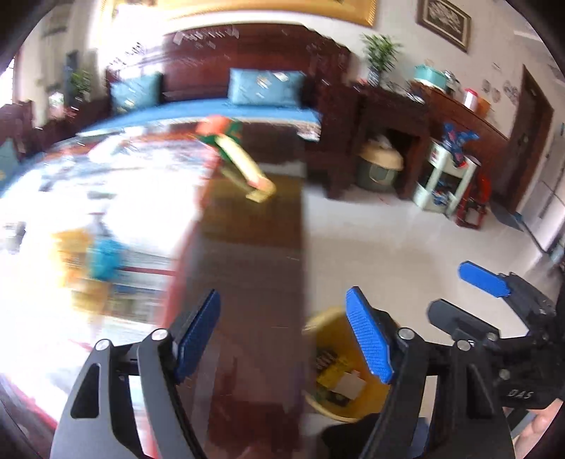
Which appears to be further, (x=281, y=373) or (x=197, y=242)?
(x=197, y=242)

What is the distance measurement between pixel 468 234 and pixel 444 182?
0.462m

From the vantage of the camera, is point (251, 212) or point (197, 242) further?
point (251, 212)

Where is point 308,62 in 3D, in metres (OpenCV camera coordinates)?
(0.175, -1.230, 1.175)

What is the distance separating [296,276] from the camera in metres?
0.221

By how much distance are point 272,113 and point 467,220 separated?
175.5cm

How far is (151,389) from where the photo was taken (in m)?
0.043

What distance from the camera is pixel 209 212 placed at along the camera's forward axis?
0.924ft

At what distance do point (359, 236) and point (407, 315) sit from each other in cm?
47.6

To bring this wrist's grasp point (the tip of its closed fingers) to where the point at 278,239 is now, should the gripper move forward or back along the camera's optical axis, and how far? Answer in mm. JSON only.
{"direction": "forward", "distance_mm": 126}

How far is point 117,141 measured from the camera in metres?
0.463

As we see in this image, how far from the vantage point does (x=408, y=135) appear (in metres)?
1.221

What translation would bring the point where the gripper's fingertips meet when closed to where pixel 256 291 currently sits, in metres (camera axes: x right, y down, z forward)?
(-0.026, 0.018, 0.072)

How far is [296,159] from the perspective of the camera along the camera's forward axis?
1.440 feet

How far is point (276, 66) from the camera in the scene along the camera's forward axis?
3.948 ft

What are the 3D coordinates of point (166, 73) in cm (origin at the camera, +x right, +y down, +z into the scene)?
(-92.6, -128.3, 117.2)

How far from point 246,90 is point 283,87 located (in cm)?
24.6

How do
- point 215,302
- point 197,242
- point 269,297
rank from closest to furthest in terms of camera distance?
point 215,302, point 269,297, point 197,242

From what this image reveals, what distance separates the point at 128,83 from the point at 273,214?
192.7 cm

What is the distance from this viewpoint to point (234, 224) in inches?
10.59

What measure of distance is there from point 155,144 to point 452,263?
1.521m

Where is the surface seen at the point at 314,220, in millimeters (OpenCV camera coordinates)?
(161, -80, 1123)

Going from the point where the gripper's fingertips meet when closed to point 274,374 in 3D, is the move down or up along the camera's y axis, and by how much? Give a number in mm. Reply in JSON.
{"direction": "down", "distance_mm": 74}

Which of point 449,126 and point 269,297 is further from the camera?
point 449,126

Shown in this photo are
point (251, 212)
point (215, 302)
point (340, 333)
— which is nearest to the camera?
point (215, 302)

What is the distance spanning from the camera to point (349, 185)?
54.73 inches

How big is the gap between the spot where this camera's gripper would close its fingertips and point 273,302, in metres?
0.071
